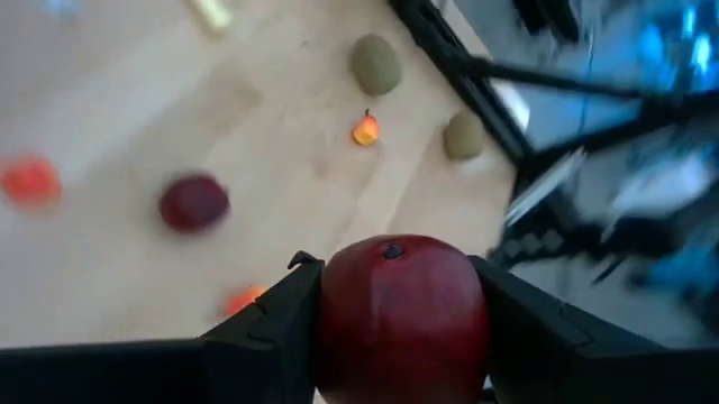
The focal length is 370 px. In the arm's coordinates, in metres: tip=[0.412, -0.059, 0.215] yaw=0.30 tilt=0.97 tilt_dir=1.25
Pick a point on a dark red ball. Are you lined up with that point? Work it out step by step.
Dark red ball: pixel (401, 312)
Going straight down, the gripper lands at: (184, 316)
Gap right in the image ≈ -0.021 m, ignoring height (the point only appears right of the landing spot because of the viewpoint)
Gap up in the image ≈ -0.016 m
Image right, in the arm's axes = (cos(yaw), sin(yaw)) = (cos(0.30), sin(0.30)) = (0.955, 0.296)
Image up, in the arm's axes = (-sin(yaw), cos(yaw)) = (-0.296, 0.955)
Move = gap right * image right + gap up * image up = -0.021 * (0.955, 0.296) + (-0.016) * (-0.296, 0.955) = (-0.015, -0.021) m
New position = tip + move = (0.412, -0.059) + (-0.015, -0.021) = (0.397, -0.080) m
Length of the move = sqrt((-0.015)^2 + (-0.021)^2) = 0.026 m
Lined up (within 0.02 m)? 0.026 >= 0.02, so no
